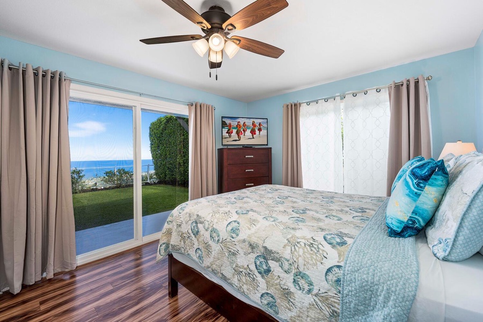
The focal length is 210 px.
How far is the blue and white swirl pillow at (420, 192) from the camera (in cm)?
95.3
